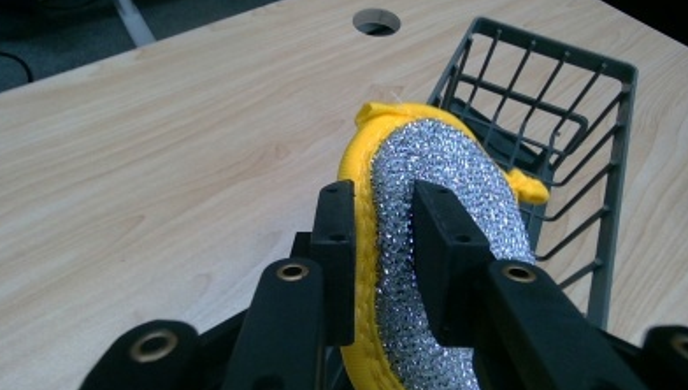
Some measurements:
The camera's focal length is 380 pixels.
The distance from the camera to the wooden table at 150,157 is 0.281 m.
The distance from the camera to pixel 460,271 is 0.075 m.
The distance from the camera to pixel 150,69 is 0.333 m.
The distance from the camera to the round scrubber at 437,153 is 0.117 m.
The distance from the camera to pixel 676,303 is 0.239 m.
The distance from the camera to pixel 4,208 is 0.252 m.
